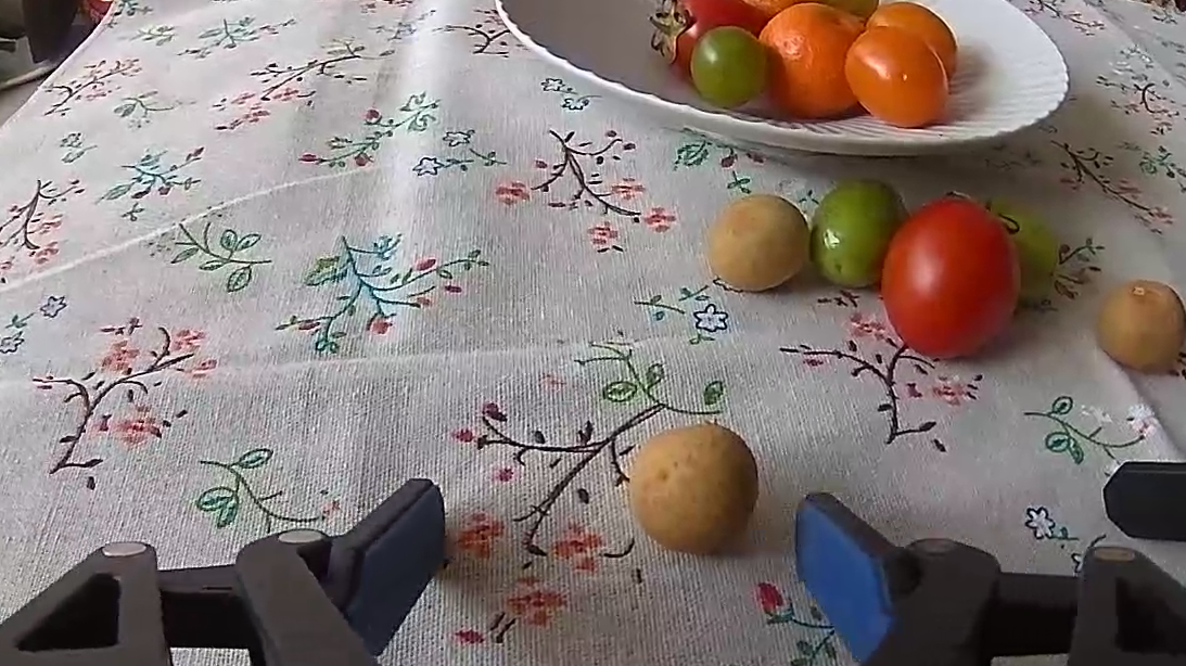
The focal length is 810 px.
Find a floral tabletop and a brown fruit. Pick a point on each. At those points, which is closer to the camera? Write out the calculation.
Floral tabletop: at (209, 270), depth ≈ 21.6 cm
Brown fruit: at (691, 489), depth ≈ 14.6 cm
Compare the depths: 14.6 < 21.6
Closer: brown fruit
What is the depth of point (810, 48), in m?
0.258
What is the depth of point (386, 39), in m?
0.331
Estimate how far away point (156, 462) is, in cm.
16.5
